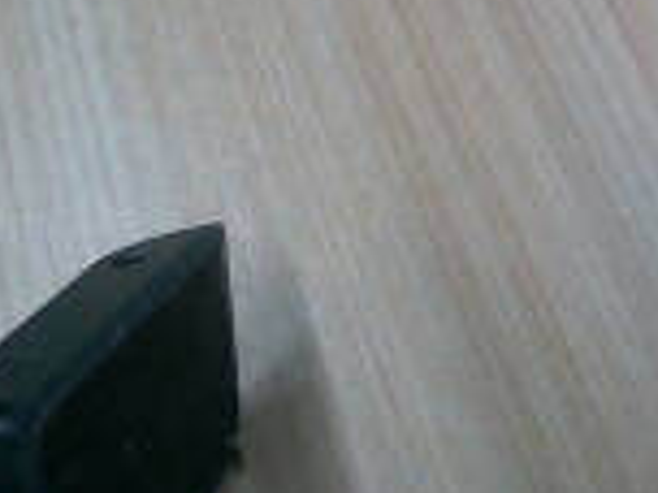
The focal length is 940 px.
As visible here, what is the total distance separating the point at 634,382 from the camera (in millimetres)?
104

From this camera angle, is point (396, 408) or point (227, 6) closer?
point (396, 408)

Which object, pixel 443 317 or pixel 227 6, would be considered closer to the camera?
pixel 443 317

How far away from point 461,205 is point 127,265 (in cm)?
4.6

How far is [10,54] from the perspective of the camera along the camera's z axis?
144 millimetres

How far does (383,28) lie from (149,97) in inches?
1.31

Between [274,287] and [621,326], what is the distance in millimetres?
42

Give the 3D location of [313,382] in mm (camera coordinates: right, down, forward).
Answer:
(-1, 16, 113)

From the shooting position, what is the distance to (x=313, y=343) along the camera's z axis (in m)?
0.115

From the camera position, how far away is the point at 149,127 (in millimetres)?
133

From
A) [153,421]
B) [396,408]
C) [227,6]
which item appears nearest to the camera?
[153,421]

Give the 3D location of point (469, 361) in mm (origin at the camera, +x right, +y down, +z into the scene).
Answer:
(17, 13, 110)

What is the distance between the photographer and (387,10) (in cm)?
13.4

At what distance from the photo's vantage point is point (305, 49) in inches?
5.28

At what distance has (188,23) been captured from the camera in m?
0.140

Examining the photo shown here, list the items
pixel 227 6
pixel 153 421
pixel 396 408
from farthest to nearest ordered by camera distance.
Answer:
pixel 227 6 → pixel 396 408 → pixel 153 421

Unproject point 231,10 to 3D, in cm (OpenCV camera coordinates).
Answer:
(-1.3, -3.4, 14.0)

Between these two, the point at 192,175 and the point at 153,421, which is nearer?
the point at 153,421

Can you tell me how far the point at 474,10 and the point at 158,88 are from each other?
4.5cm

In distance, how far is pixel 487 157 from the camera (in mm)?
121

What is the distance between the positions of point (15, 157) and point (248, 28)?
0.036 m

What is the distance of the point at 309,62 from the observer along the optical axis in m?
0.133

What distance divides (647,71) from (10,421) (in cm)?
9.1
